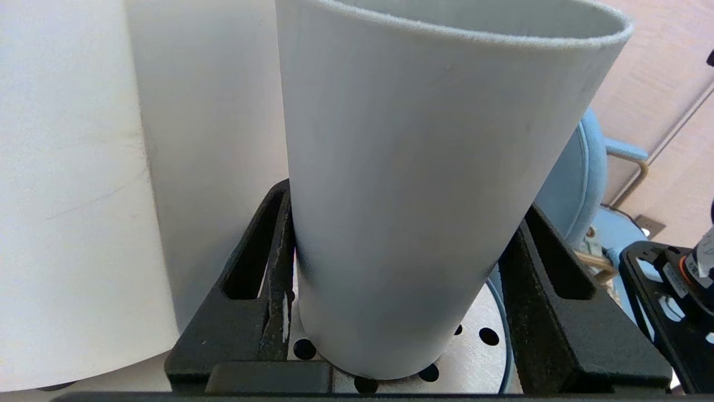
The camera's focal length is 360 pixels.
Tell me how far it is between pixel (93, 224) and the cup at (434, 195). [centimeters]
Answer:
Estimated: 10.4 centimeters.
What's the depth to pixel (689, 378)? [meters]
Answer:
Its depth is about 0.305 meters.
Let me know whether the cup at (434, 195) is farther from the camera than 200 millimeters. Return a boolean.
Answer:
false
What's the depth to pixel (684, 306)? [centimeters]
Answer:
36.6 centimeters, roughly.
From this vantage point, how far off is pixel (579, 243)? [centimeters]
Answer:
Roughly 61.6 centimeters from the viewpoint.
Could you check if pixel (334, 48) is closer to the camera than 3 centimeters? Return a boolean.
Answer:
false
